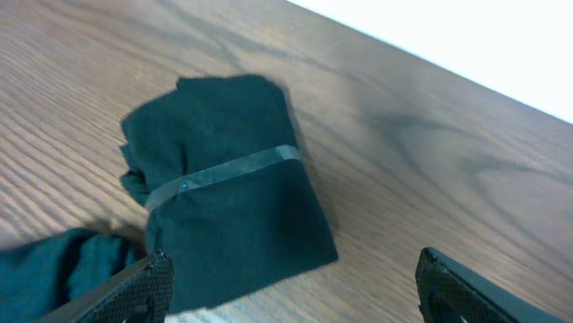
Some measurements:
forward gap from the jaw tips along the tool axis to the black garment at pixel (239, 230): 9.3 cm
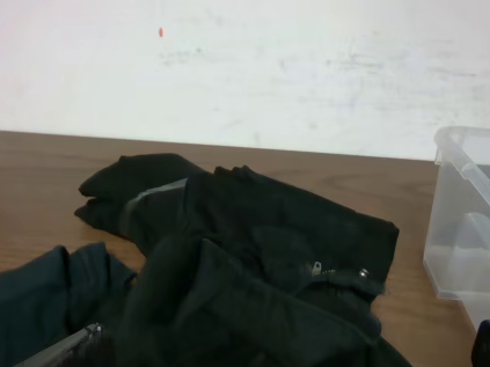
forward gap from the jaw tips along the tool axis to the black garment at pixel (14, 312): 12.5 cm
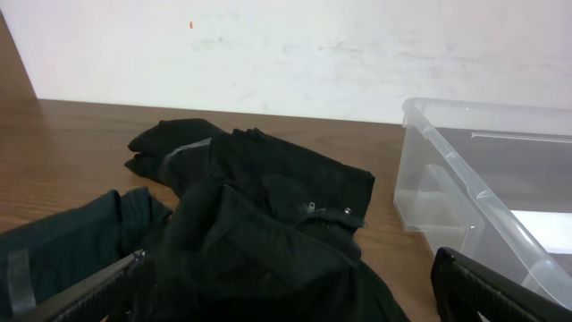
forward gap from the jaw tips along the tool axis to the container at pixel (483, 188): 9.4 cm
